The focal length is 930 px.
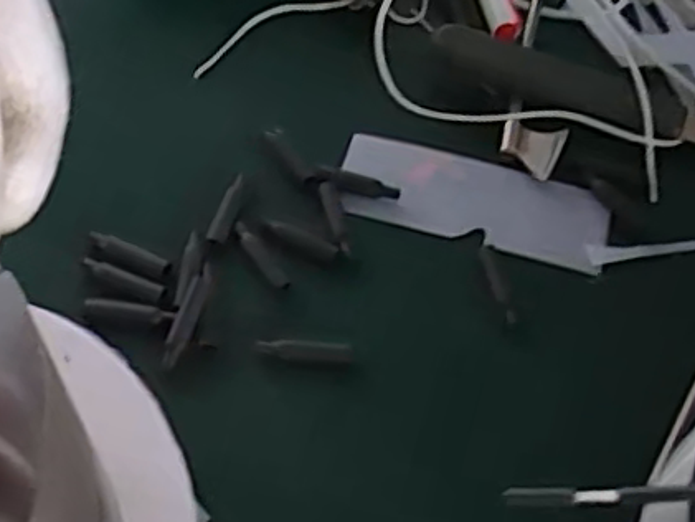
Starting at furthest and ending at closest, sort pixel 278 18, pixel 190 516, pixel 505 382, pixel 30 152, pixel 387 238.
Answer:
pixel 278 18 > pixel 387 238 > pixel 505 382 > pixel 190 516 > pixel 30 152

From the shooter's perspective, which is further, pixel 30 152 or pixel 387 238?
pixel 387 238

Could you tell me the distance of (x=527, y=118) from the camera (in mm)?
420

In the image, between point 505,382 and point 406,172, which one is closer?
point 505,382

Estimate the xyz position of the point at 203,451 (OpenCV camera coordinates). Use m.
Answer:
(-0.053, 0.070, 0.344)

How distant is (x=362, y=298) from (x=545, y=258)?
0.264 ft

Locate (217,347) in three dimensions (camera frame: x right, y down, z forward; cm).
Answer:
(-5.0, 3.3, 36.1)

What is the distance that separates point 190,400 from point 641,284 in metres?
0.189

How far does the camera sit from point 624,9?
0.476m

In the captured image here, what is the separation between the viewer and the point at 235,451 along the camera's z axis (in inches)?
13.56

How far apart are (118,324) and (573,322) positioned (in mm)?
180

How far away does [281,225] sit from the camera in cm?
39.5

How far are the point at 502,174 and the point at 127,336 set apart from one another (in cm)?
17.5

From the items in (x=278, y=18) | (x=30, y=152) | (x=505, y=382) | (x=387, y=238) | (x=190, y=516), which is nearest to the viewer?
(x=30, y=152)

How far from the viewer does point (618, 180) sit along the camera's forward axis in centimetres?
41.0

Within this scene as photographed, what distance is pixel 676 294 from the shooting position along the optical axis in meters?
0.379

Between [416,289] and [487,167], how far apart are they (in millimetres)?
73

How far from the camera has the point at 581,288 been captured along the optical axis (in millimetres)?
384

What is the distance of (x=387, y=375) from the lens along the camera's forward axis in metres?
0.357

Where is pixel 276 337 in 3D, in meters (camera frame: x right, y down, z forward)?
(-0.028, 0.030, 0.365)

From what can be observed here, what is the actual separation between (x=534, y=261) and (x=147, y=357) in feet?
0.531

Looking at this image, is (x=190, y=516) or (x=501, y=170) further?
(x=501, y=170)

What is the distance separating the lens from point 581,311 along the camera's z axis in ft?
1.231
